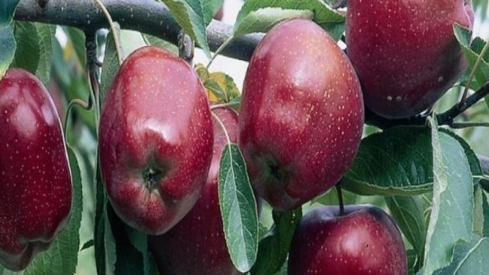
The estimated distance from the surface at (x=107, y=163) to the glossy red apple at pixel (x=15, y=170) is 4.3cm.
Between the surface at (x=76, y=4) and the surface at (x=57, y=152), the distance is 6.4cm.
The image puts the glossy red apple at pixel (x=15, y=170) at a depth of 66.2cm.
